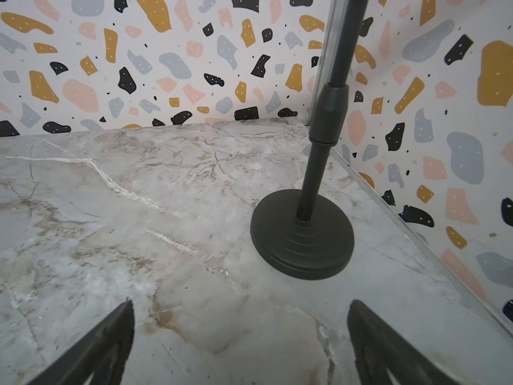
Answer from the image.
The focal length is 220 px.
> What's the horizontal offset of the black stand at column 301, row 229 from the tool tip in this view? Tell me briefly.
Just about 6.6 cm right.
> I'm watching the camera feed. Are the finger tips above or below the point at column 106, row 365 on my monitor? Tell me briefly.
The finger tips appear above the point at column 106, row 365 in the photo.
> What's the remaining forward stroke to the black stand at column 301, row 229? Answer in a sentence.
I'd say 12.5 cm.
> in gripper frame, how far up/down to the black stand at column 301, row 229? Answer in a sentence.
Shift 5.2 cm down.
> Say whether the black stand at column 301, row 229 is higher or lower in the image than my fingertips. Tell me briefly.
In the image, the black stand at column 301, row 229 appears higher than the fingertips.
